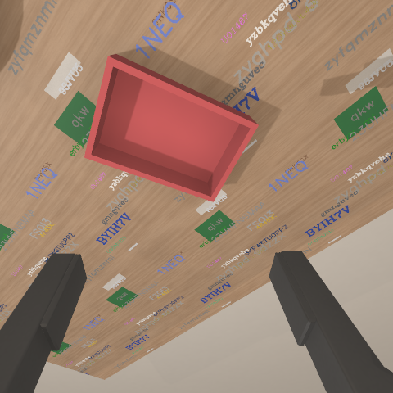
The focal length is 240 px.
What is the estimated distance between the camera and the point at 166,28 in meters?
0.193

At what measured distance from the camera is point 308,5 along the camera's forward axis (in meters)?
0.196

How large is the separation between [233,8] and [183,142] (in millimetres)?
113

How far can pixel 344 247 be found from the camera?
5.236 ft

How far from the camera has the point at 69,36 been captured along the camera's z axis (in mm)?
189

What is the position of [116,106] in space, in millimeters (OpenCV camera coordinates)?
(-73, -82, 218)

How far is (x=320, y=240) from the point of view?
0.339 meters

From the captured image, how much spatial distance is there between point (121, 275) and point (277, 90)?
0.300 m

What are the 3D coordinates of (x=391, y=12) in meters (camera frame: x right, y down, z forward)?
(0.155, -0.147, 0.205)

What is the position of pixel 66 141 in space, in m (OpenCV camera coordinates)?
(-0.128, -0.054, 0.233)

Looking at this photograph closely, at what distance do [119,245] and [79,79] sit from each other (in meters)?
0.196

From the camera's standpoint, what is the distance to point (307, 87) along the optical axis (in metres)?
0.229

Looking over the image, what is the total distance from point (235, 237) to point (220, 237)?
0.020m

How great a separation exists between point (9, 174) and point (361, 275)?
2.105 metres

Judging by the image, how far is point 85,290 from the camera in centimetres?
35.4

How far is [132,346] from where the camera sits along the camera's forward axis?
0.449m

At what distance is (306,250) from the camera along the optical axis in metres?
0.348
